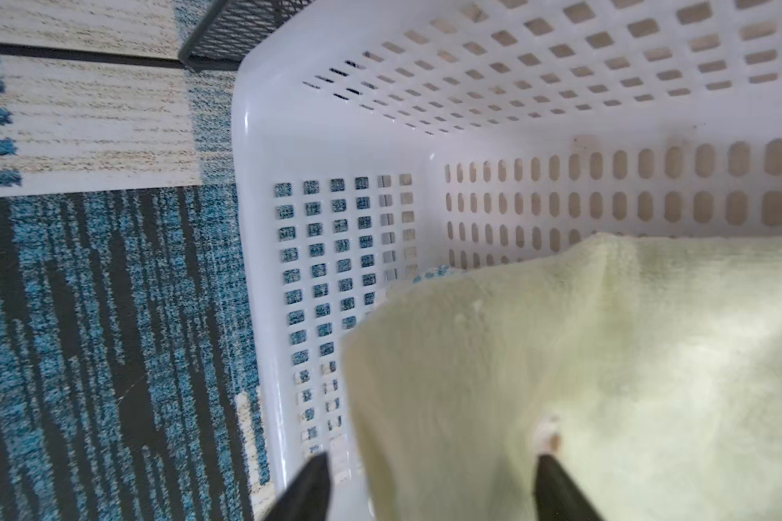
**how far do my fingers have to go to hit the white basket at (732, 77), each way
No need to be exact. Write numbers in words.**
right: nine centimetres, up: seven centimetres, forward: five centimetres

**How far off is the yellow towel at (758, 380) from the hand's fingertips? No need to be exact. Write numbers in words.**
ten centimetres

